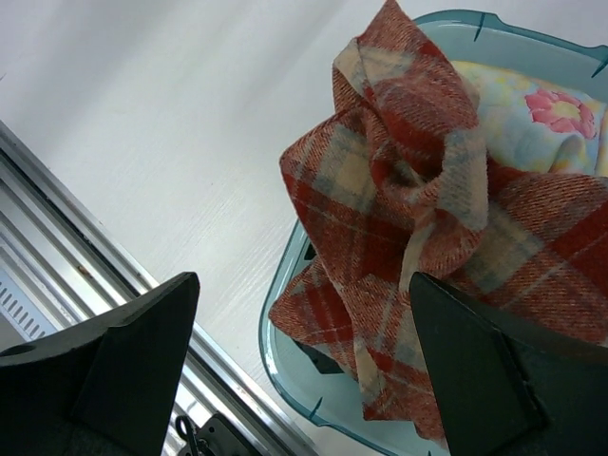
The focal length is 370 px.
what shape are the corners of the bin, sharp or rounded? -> the corner you can see is rounded.
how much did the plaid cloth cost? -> can't tell from a photo.
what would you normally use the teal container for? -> it's normally used for holding or carrying things, like laundry or other household items.
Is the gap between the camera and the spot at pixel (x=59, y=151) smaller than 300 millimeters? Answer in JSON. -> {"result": false}
